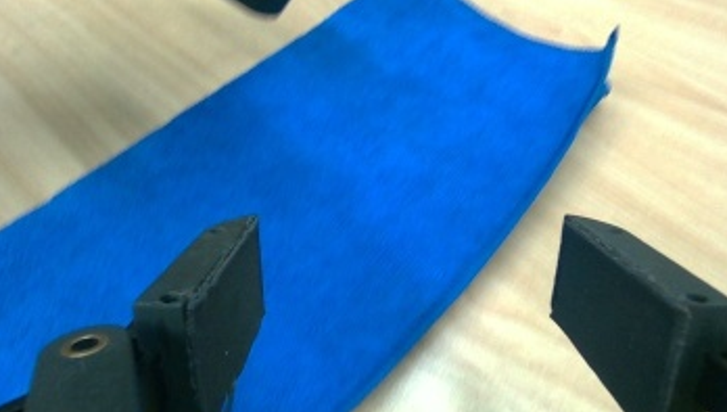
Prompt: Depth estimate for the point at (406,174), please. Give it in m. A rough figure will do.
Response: About 0.20 m.

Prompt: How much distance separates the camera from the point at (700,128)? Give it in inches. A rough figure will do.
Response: 8 in.

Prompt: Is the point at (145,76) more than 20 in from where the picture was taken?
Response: No

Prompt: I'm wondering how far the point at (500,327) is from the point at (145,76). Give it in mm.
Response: roughly 221 mm

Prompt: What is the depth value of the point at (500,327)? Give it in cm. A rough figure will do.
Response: Maybe 16 cm.

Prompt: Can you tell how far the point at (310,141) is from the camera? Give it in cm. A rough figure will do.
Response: Depth: 21 cm.

